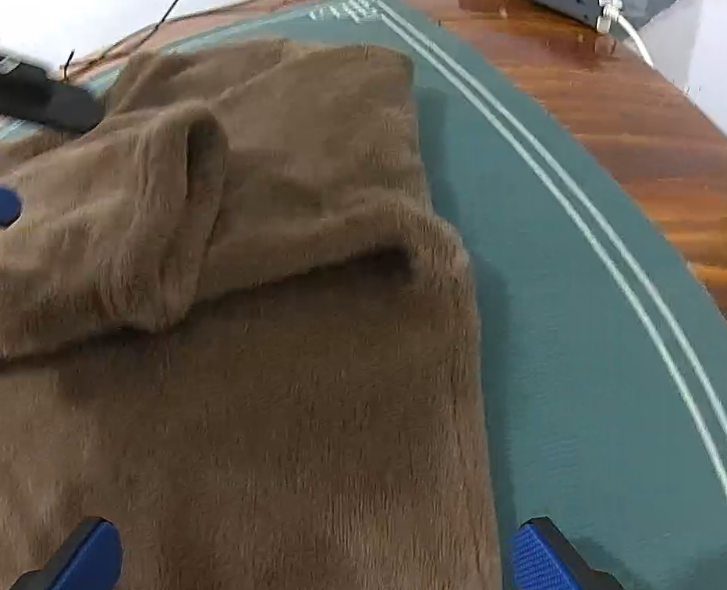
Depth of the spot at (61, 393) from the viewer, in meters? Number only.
0.163

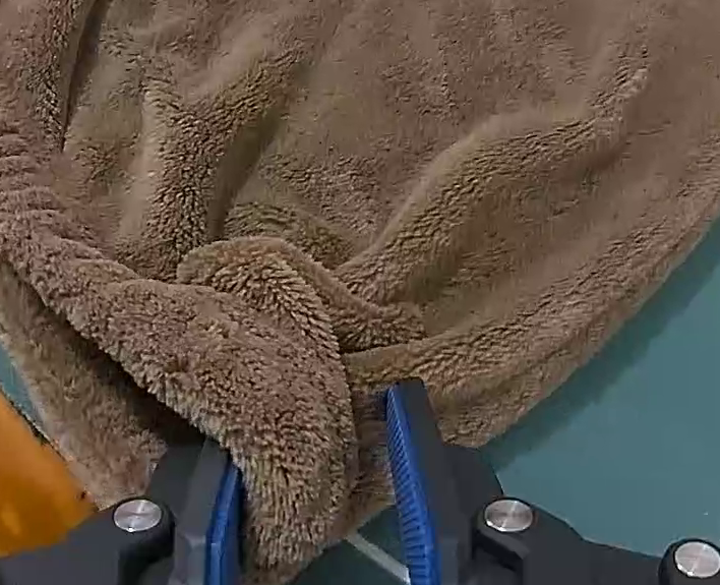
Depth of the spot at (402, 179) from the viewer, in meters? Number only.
0.150

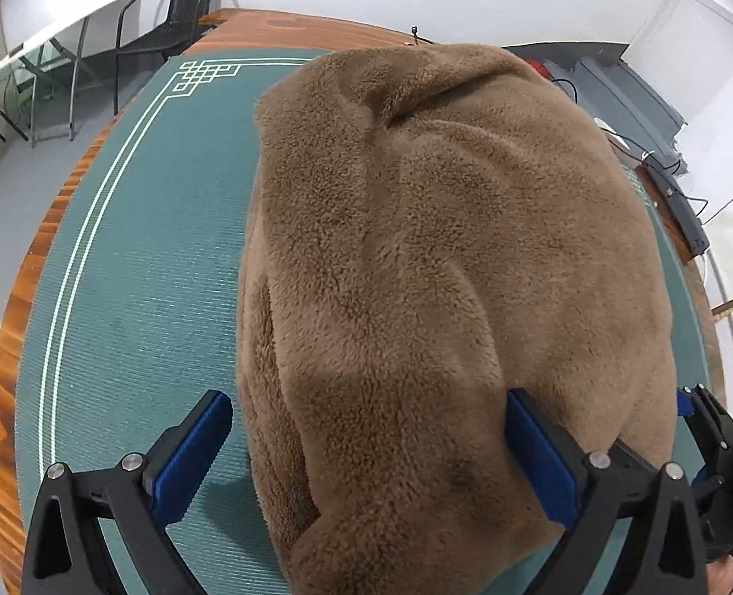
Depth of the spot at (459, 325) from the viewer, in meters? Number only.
0.093

